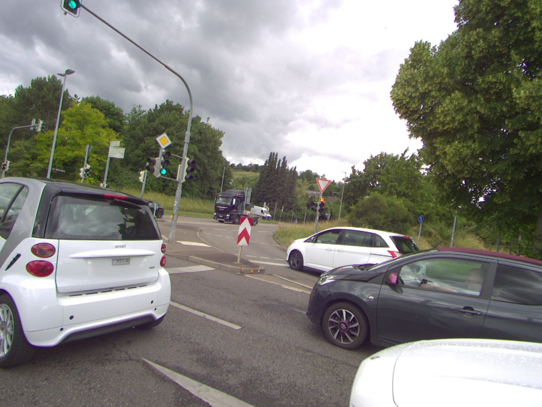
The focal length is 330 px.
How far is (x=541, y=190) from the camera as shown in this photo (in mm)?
9884

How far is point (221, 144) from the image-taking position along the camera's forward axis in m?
64.7

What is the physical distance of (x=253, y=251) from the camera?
14.7 m

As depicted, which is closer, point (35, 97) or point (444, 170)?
point (444, 170)

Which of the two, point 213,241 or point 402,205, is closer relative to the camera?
point 213,241

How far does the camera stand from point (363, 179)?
1729 inches

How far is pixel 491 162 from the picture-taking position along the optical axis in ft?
32.9

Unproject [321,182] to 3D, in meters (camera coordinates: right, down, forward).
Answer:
(2.72, -1.07, 17.97)

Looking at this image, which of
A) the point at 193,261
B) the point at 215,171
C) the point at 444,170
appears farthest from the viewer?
the point at 215,171

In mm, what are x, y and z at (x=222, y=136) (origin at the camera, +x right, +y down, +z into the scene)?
(-9248, -11974, 62884)

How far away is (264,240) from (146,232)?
19.0 meters

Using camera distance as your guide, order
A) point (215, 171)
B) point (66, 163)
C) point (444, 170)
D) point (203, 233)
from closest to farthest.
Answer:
point (444, 170)
point (203, 233)
point (66, 163)
point (215, 171)

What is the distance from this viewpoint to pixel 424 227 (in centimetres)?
2902

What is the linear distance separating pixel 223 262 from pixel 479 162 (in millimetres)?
7619

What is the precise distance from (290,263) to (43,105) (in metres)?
57.0

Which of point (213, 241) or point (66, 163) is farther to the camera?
point (66, 163)

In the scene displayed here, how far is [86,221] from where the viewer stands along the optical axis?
11.0 ft

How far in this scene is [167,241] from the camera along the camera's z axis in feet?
12.0

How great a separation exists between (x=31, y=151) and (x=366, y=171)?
4440 cm

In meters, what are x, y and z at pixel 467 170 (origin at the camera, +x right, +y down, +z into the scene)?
(5.62, -0.90, 9.72)

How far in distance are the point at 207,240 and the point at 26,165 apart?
41.0m

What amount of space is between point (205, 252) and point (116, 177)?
45.6 m

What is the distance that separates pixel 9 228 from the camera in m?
2.92
